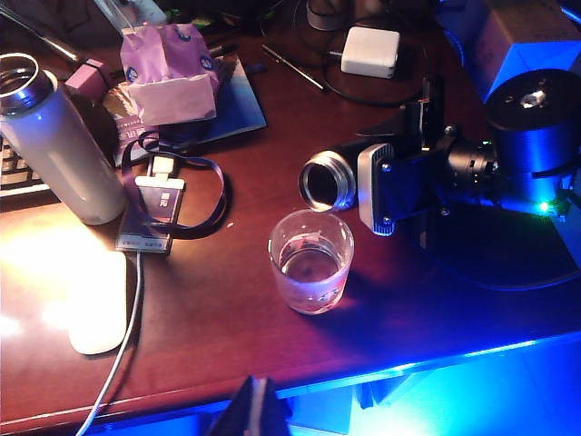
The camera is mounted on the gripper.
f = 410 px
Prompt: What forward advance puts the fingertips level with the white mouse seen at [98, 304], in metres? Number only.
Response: 0.275

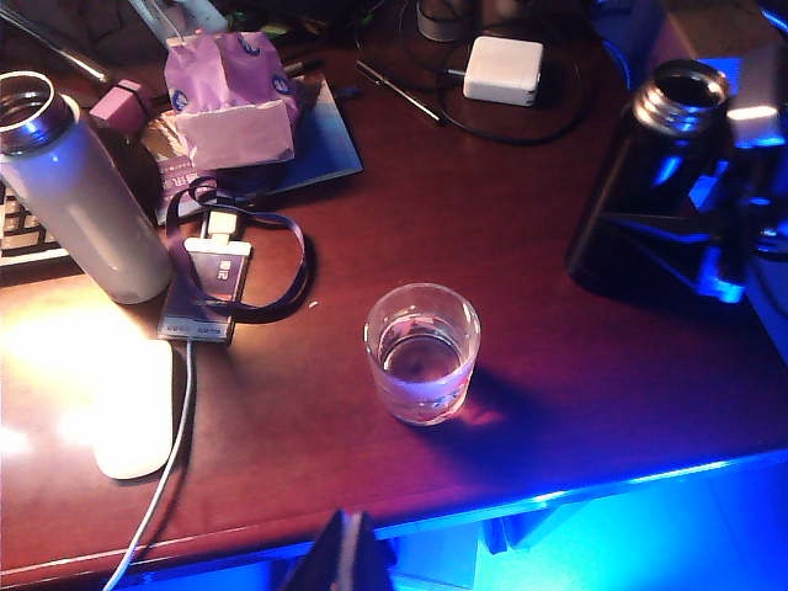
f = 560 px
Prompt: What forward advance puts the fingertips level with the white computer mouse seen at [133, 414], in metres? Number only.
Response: 0.275

